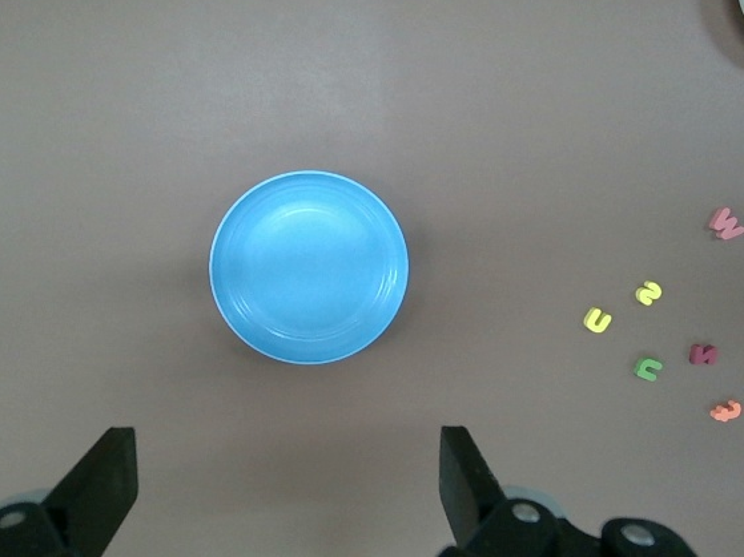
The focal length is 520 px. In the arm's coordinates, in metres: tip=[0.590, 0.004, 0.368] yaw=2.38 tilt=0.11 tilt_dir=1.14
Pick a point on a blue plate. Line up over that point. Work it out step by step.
Blue plate: pixel (308, 269)
Going straight down, the gripper lands at: (299, 237)
Gap right in the image ≈ 0.009 m
Gap up in the image ≈ -0.033 m
Image right, in the arm's axes = (cos(yaw), sin(yaw)) = (cos(2.38), sin(2.38)) = (-0.724, 0.690)
Image up, in the arm's axes = (-sin(yaw), cos(yaw)) = (-0.690, -0.724)
Move = gap right * image right + gap up * image up = 0.009 * (-0.724, 0.690) + (-0.033) * (-0.690, -0.724) = (0.016, 0.030) m
New position = tip + move = (0.590, 0.004) + (0.016, 0.030) = (0.606, 0.034) m
Length of the move = sqrt(0.016^2 + 0.030^2) = 0.034 m
Lined up already (within 0.02 m)? 0.034 >= 0.02, so no
